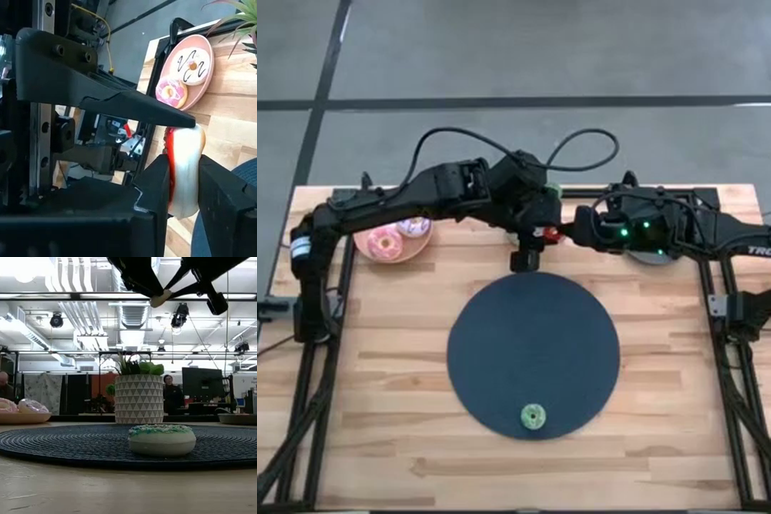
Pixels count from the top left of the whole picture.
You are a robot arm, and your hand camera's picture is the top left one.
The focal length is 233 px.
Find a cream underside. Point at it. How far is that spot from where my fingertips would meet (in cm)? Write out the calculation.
Where the fingertips would meet: pixel (186, 167), depth ≈ 10.9 cm
Cream underside: pixel (188, 160), depth ≈ 9.9 cm
Ahead = object depth - fingertip depth = 9.9 - 10.9 = -1.0 cm
Right of the fingertips ≈ 0.0 cm
Down from the fingertips ≈ -0.4 cm
Distance = √(ahead² + right² + down²) = √((-1.0)² + 0.0² + (-0.4)²) = 1.1 cm
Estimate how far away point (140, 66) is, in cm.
285.1
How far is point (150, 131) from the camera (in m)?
0.66
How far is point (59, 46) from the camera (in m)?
0.11
